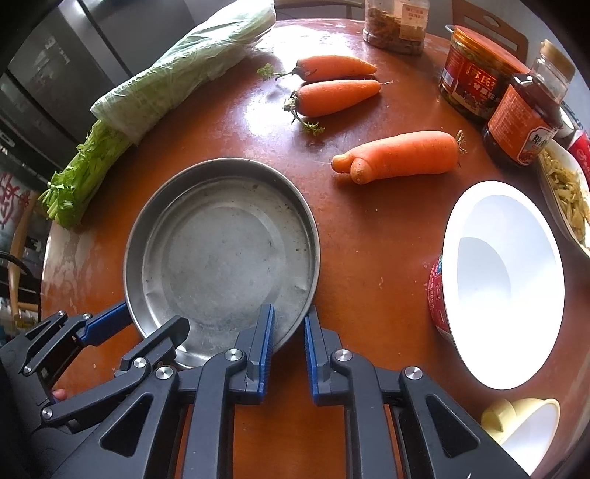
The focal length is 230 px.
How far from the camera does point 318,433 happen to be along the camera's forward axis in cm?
10.9

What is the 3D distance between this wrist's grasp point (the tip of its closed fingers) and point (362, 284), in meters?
0.045

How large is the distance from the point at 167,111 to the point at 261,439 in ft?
1.088

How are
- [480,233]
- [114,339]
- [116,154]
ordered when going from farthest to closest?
[116,154]
[114,339]
[480,233]

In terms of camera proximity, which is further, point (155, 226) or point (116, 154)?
point (116, 154)

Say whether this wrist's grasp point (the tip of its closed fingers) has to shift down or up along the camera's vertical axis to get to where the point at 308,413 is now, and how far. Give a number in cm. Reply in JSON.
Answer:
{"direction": "down", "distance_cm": 6.2}

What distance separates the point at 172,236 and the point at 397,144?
17.2 cm

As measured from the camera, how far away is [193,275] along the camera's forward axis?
0.483 ft

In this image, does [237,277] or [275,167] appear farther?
[275,167]

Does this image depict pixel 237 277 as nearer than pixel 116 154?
Yes

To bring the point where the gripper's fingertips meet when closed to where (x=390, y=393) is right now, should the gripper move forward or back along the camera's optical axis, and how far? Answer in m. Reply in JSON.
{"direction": "back", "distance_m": 0.064}

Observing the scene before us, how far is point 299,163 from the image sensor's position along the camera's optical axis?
163 mm

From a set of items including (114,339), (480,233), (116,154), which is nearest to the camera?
(480,233)

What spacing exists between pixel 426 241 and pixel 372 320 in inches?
2.54

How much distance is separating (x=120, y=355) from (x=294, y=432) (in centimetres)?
15.2

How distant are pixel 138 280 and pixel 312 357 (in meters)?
0.135

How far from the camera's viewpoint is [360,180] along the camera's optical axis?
133 mm

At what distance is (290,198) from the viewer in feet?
0.456

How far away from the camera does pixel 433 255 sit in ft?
0.427

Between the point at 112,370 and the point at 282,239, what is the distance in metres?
0.191

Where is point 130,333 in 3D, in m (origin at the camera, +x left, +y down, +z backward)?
(0.131, 0.066, -0.143)

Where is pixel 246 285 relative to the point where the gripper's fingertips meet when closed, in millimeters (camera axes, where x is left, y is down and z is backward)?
(29, -16, -11)

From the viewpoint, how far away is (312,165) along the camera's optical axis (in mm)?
161

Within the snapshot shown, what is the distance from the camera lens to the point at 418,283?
0.127 meters

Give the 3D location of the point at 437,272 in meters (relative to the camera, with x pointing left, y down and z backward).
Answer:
(-0.080, 0.011, -0.106)

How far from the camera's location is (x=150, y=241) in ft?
0.493

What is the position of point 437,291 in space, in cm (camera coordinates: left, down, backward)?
(-7.7, 2.1, -10.2)
